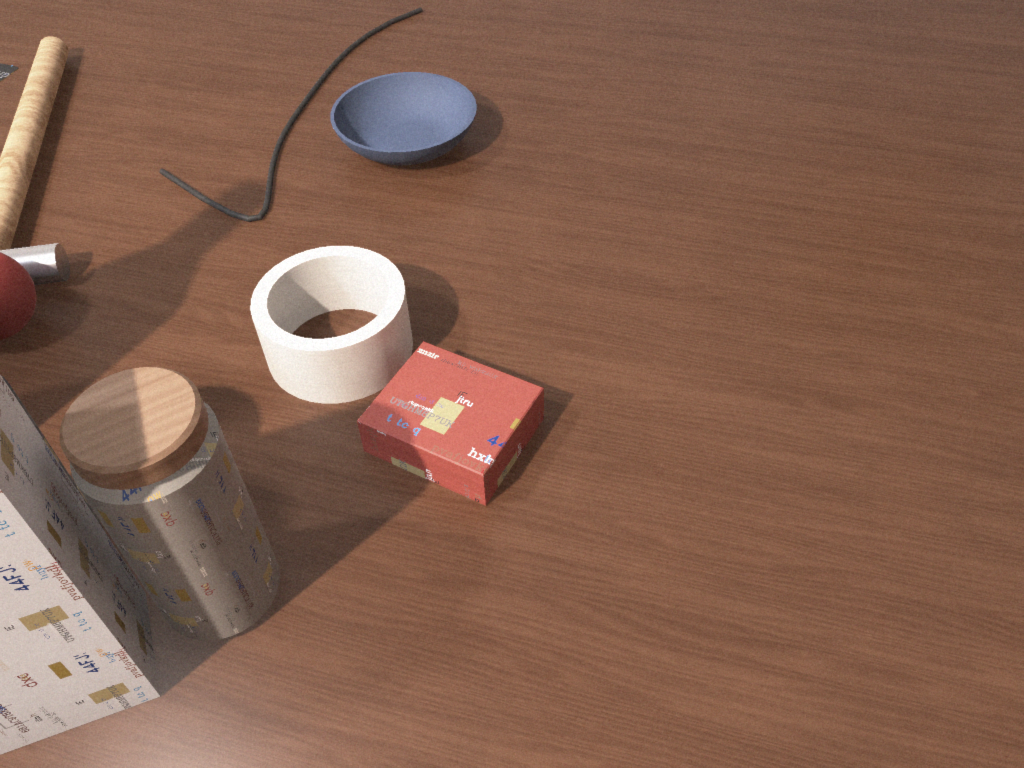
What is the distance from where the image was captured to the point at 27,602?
1.190 ft

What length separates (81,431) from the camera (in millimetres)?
371

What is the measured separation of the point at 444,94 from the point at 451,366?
32.4cm

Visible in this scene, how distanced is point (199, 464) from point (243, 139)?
468 mm

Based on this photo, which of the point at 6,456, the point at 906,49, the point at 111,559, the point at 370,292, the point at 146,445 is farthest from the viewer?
the point at 906,49

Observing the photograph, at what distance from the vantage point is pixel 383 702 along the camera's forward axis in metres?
0.444

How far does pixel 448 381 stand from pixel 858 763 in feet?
0.956

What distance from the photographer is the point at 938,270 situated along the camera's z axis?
64.0 cm

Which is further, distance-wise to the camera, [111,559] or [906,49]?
[906,49]

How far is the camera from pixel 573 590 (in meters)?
0.481

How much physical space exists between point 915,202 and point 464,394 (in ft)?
1.299

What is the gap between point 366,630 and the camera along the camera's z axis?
0.469 meters

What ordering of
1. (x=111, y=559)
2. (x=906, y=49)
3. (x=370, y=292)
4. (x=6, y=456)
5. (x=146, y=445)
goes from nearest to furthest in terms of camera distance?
(x=6, y=456) → (x=146, y=445) → (x=111, y=559) → (x=370, y=292) → (x=906, y=49)

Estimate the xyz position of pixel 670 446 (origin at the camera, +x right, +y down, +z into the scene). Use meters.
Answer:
(0.094, 0.037, 0.543)

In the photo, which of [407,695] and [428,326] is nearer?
[407,695]

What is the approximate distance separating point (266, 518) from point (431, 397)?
0.116 meters

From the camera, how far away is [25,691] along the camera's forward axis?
0.404 meters

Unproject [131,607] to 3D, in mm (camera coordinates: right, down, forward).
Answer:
(-186, 109, 446)

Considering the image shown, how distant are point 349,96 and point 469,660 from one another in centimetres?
49.6

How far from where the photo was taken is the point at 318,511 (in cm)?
51.9

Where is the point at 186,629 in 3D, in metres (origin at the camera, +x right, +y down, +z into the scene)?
(-0.162, 0.123, 0.455)

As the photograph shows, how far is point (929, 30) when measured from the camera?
863 mm

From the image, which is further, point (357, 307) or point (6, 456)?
point (357, 307)
